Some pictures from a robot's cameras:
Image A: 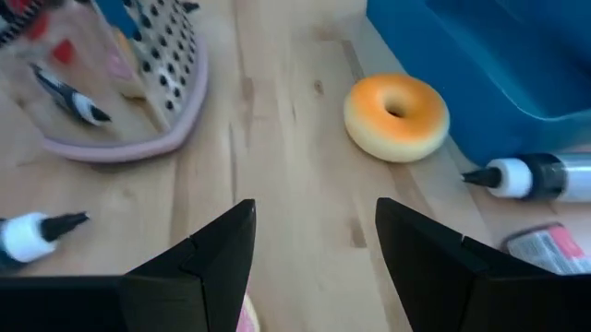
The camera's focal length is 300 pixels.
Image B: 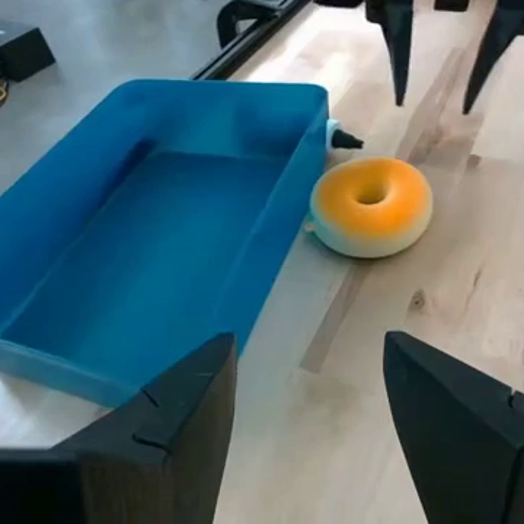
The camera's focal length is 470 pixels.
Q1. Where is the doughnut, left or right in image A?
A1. right

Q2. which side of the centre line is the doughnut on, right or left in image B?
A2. right

